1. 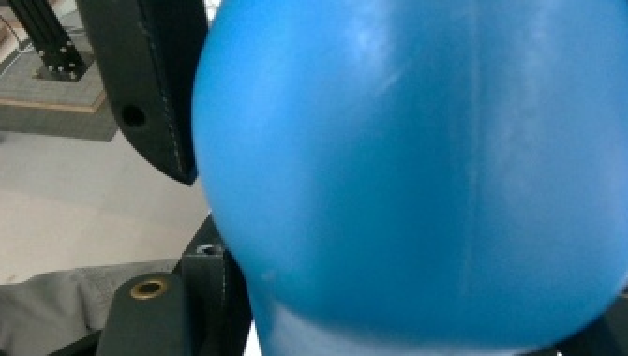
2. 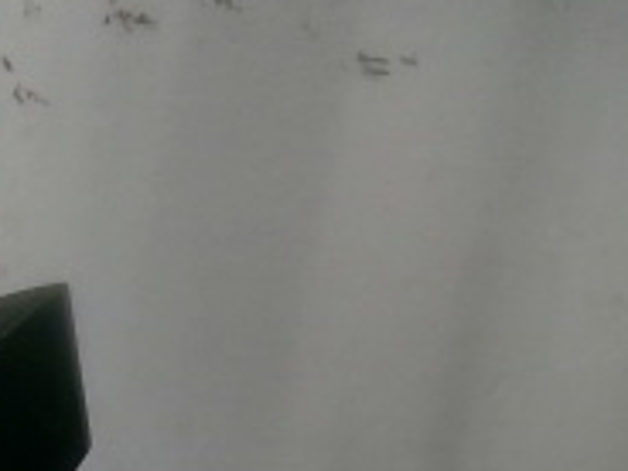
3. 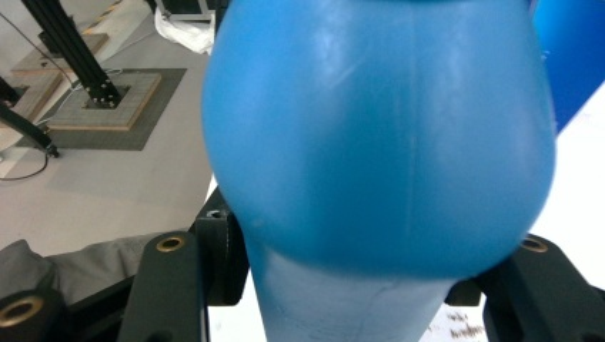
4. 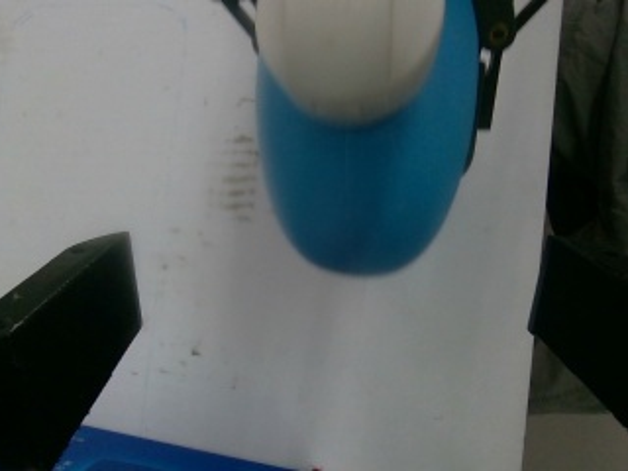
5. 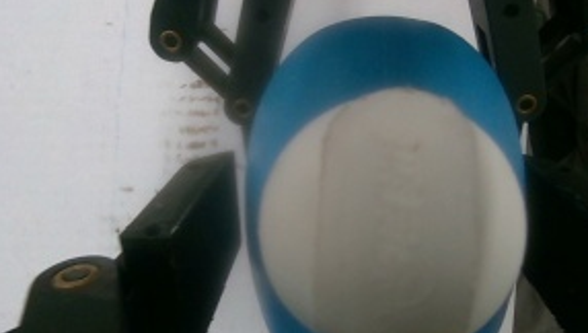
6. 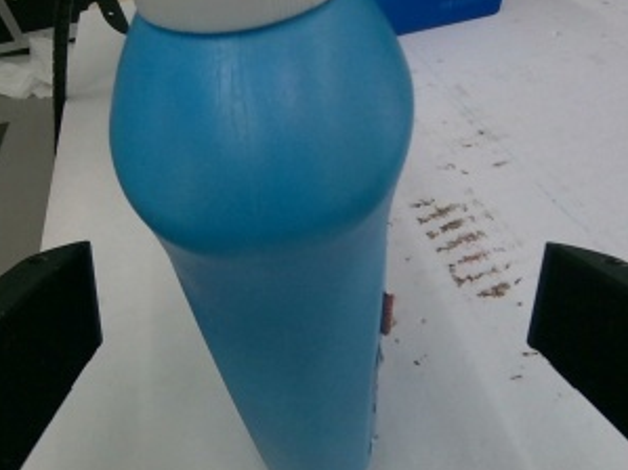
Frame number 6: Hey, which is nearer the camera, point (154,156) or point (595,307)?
Point (154,156).
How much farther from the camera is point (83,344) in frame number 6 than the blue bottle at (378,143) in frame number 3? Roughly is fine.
4 centimetres.
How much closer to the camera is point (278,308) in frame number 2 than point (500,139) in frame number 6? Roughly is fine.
10 centimetres.
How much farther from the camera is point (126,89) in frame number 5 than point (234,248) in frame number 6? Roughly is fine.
28 centimetres.
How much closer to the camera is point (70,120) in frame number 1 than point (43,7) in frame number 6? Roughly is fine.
28 centimetres.
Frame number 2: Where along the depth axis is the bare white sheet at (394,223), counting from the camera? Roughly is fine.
Around 20 centimetres.
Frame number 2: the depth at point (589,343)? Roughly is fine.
Around 19 centimetres.
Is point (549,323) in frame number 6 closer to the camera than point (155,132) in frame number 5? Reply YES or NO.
YES.
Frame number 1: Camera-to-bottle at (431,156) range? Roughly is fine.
Around 5 centimetres.
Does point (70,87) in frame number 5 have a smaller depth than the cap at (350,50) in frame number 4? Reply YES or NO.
NO.
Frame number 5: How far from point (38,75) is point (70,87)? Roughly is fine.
Around 3 centimetres.
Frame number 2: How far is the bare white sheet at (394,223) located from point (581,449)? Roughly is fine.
Around 8 centimetres.
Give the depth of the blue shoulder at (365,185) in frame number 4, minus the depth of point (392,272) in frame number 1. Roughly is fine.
5 centimetres.
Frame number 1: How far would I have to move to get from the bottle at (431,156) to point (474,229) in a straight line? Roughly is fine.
Around 1 centimetre.
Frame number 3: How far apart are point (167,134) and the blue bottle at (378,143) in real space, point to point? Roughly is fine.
Around 147 centimetres.
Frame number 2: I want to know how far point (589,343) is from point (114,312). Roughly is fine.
Around 13 centimetres.
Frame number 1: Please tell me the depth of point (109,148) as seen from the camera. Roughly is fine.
Around 131 centimetres.
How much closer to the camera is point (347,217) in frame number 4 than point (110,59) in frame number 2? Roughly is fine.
11 centimetres.
